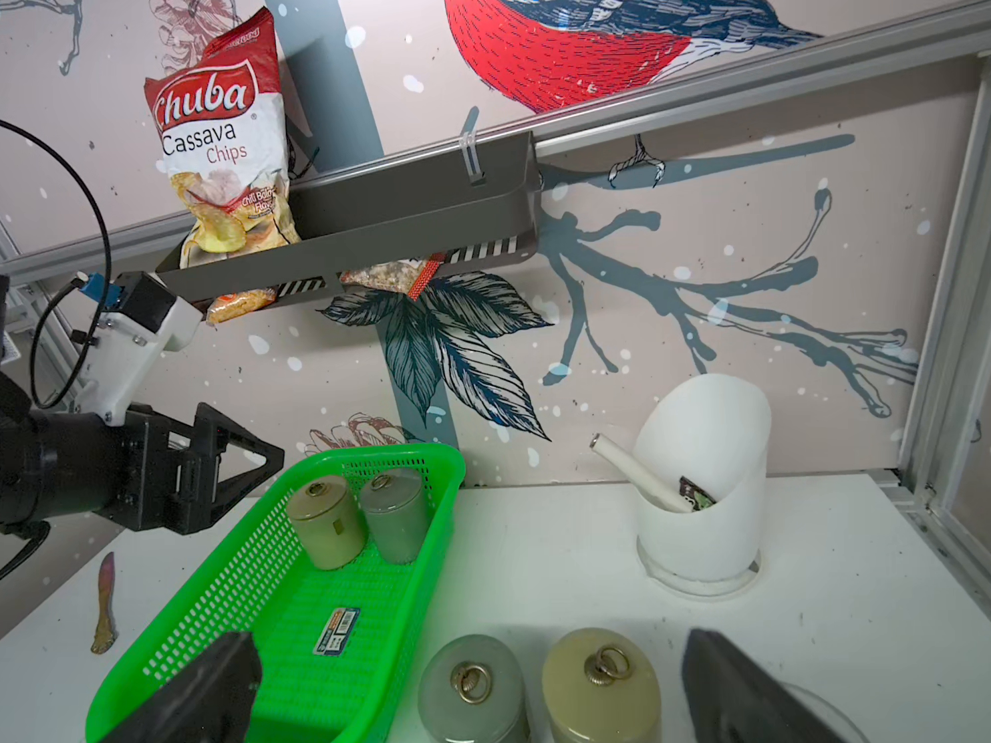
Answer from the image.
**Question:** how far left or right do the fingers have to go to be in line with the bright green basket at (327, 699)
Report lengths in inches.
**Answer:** left by 5.3 in

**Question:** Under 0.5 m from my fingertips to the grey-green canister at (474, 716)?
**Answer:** yep

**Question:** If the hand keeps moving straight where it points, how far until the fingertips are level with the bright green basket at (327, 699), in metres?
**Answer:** 0.203 m

